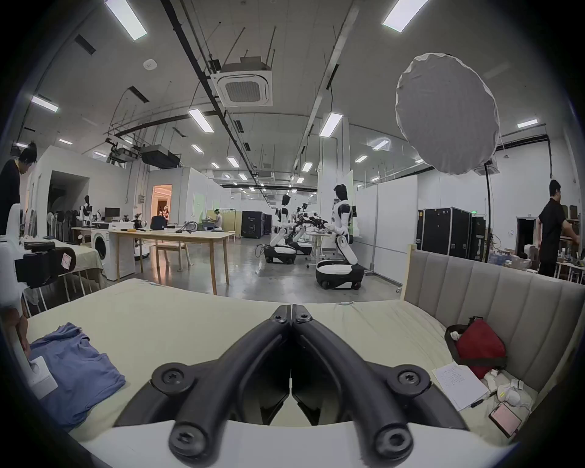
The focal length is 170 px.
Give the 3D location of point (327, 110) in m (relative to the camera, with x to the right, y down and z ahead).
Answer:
(1.266, -4.527, 5.172)

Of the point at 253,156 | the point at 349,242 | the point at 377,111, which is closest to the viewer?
the point at 349,242

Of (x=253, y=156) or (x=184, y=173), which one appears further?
(x=253, y=156)

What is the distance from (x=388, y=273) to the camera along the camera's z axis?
2.720 m

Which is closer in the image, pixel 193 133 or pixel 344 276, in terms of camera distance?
pixel 344 276

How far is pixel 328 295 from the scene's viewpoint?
7.179 ft

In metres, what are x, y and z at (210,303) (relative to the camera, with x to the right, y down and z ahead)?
(-0.465, 0.393, 0.860)

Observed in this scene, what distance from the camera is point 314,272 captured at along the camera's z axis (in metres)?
3.274

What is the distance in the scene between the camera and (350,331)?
2.201ft

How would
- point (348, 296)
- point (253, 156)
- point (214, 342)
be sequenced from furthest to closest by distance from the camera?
point (253, 156), point (348, 296), point (214, 342)

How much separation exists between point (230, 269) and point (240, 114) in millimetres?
5976

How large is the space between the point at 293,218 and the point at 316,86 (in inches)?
163.72

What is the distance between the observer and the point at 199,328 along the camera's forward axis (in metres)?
0.605

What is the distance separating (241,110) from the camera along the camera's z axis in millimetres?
5325

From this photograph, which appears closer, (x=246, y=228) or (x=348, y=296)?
(x=348, y=296)

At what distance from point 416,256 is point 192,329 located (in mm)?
1272

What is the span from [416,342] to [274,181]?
352.11 inches

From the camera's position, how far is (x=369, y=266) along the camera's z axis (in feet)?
10.743

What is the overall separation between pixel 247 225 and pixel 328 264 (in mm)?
6139

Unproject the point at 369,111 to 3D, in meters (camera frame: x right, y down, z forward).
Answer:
(2.776, -4.446, 4.815)

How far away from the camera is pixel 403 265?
7.744 feet

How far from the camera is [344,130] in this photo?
5678 millimetres

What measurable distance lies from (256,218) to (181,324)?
7648 mm
